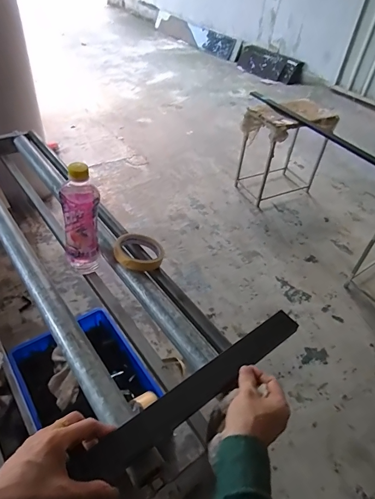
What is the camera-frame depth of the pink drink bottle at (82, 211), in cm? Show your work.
Edge pixels: (79, 162), (79, 272)
True size across the line of sight ≈ 19.1 cm
Apparent size = 272 - 162 = 110 px
Focal length ≈ 340 px
Distance from the camera = focal length × true size / apparent size = 340 × 19.1 / 110 = 59.0 cm
